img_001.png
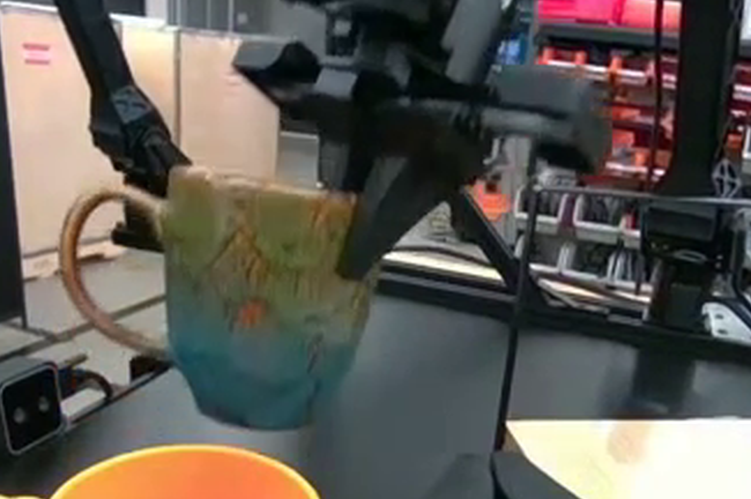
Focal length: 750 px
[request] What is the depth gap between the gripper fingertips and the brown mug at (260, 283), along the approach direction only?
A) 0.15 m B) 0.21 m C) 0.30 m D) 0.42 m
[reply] B)
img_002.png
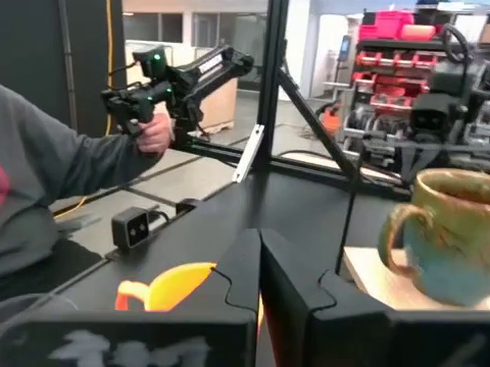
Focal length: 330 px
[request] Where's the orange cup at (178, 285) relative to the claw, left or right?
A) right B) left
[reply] B)
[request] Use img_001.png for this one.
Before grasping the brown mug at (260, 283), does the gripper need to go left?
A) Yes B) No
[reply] A)
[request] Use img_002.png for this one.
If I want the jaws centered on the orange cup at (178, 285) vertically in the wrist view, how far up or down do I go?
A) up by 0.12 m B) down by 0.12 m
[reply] B)
